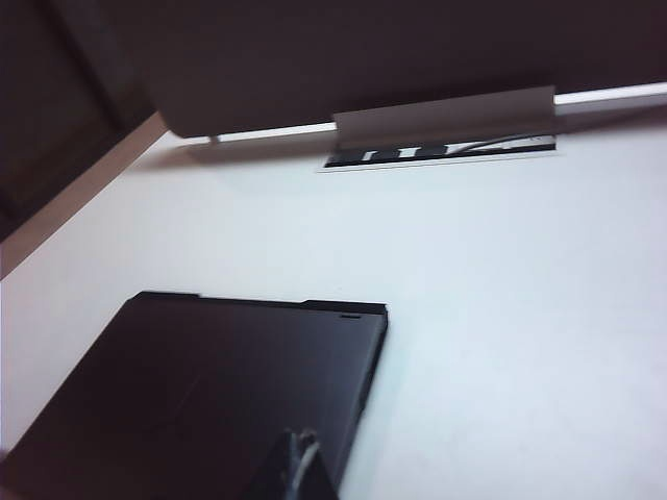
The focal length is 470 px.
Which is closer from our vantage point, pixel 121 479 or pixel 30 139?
pixel 121 479

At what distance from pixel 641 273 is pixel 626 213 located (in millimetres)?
99

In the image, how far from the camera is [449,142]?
775 millimetres

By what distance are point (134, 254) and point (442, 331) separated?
0.527 meters

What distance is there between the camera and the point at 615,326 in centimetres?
44.2

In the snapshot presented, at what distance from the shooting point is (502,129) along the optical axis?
2.489ft

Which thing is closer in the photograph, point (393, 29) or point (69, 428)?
point (69, 428)

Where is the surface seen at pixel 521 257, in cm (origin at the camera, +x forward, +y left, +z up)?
(54.0, -20.7, -1.1)

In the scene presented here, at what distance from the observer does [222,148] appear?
1.009 m

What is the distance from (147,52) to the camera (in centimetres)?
90.2

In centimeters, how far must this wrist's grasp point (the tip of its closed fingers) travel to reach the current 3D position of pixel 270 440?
35.6

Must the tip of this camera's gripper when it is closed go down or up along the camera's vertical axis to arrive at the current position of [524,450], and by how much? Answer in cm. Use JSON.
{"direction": "down", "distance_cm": 12.5}

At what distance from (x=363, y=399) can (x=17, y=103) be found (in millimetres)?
2923

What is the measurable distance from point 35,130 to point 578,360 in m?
3.048

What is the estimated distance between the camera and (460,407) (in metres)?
0.423

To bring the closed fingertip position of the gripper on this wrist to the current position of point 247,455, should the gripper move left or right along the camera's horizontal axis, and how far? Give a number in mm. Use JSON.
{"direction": "left", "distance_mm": 72}

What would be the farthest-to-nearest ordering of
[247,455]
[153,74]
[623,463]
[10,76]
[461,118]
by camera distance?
[10,76] > [153,74] > [461,118] > [247,455] > [623,463]

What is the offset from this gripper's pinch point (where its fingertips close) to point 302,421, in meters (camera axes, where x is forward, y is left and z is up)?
(0.331, 0.024, -0.118)

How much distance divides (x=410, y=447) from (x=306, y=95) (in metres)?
0.652

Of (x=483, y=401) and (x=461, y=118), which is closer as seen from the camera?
(x=483, y=401)

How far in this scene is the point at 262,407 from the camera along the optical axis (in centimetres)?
45.0

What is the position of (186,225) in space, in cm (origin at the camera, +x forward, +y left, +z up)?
(80.1, 25.9, 3.9)

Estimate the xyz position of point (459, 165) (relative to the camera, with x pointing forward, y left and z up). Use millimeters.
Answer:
(719, -181, 126)

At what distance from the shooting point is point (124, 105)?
304.0cm

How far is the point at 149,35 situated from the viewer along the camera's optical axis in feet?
2.855

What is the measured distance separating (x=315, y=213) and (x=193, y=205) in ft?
0.845

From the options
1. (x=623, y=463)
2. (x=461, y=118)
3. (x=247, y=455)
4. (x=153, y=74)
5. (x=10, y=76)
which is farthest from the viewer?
(x=10, y=76)
